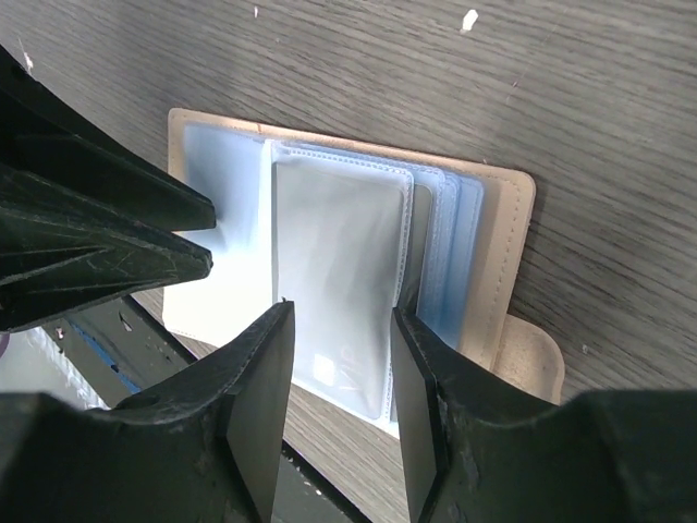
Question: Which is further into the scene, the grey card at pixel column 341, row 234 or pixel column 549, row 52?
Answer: the grey card at pixel column 341, row 234

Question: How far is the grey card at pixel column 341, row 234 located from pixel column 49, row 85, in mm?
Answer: 223 mm

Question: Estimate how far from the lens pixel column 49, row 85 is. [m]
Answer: 0.270 m

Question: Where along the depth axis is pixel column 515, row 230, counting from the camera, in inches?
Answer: 5.1 in

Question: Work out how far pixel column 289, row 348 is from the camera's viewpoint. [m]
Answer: 0.140 m

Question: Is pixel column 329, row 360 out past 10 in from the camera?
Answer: no

